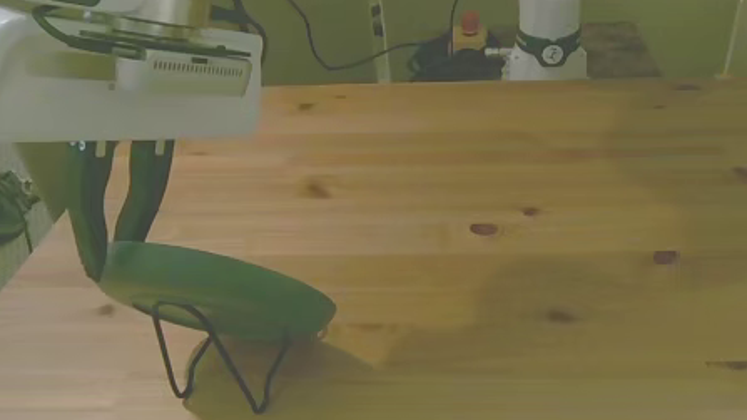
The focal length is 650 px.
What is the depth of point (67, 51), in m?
0.380
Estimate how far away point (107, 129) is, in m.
0.409
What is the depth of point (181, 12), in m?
0.403
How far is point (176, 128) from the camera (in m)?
0.449
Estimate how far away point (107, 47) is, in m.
0.399
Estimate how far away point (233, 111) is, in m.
0.484
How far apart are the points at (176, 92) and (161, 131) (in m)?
0.028
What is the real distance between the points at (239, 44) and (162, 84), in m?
0.065
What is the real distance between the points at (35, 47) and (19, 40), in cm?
1.2
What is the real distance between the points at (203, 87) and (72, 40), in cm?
9.5
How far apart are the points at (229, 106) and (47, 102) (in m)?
0.126
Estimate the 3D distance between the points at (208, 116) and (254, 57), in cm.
5.7
